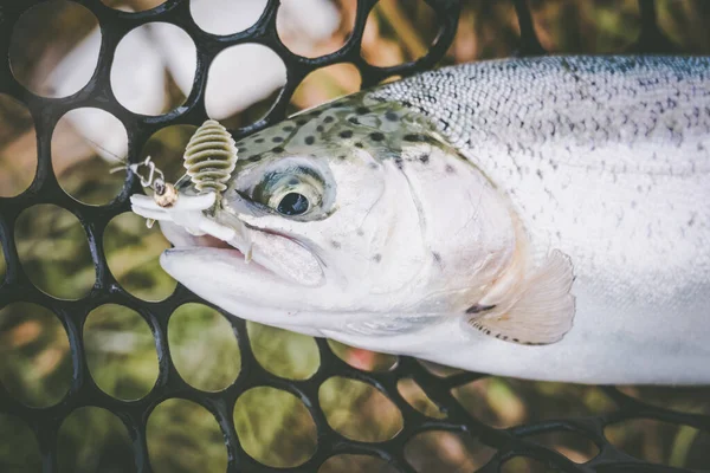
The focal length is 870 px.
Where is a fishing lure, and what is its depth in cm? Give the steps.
Location: (198, 176)
Edge pixels: (150, 226), (228, 133)
Size in the image = √((228 − 150)² + (226 − 133)²) = 121 px
Physical size ≈ 4.0 cm
Depth = focal length × physical size ÷ size in the image = 870 × 4.0 ÷ 121 = 28.8 cm
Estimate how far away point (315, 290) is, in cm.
30.8
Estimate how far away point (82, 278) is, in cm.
41.6
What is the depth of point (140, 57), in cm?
39.9
